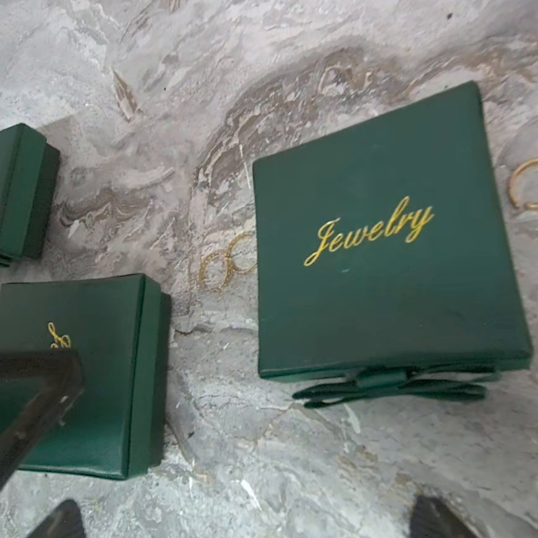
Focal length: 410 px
The estimated width of the dark green gold-lettered box near (x=390, y=293) is 8.3 cm.
The depth of the smaller green box near (x=7, y=166) is 27.8 cm.
A string stretched from the smaller green box near (x=7, y=166) to the dark green gold-lettered box near (x=390, y=293) would measure 26.5 cm.
The estimated depth of the dark green gold-lettered box near (x=390, y=293) from the camera is 13.6 cm.
